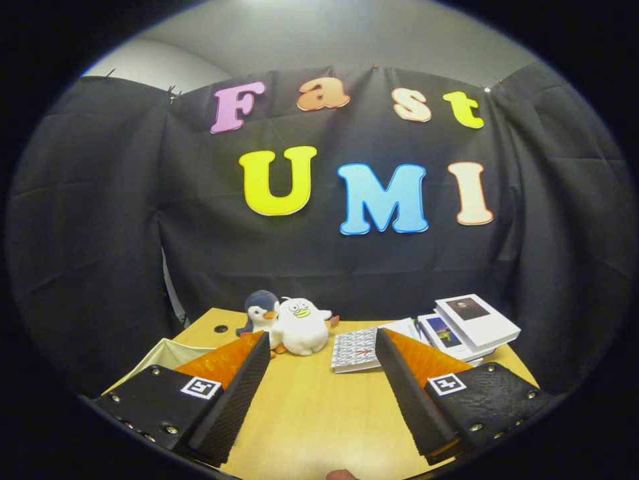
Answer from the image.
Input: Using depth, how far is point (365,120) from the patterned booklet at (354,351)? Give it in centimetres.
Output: 96.0
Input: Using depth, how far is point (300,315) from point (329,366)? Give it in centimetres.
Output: 18.7
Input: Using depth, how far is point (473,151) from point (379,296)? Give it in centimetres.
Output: 85.6
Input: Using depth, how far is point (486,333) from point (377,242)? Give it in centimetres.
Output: 56.3
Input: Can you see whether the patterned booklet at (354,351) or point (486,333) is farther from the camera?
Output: patterned booklet at (354,351)
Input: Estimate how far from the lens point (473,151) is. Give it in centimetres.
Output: 70.9
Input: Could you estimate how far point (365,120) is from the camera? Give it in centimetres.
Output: 77.5
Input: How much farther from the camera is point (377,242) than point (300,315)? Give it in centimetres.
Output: 26.5
